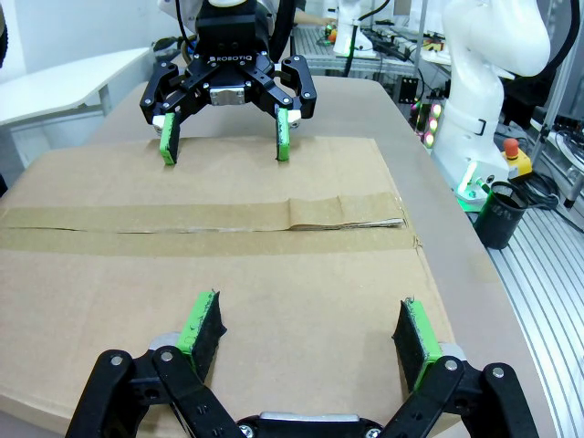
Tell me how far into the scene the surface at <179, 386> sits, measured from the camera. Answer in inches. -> Approximately 3.1in.
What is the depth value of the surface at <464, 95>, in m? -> Approximately 0.518m.
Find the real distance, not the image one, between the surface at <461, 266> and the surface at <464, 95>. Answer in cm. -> Approximately 36.6cm.
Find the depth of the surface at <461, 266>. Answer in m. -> Approximately 0.323m.
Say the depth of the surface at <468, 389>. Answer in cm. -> Approximately 8.4cm.
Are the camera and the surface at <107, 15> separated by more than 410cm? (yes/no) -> No.
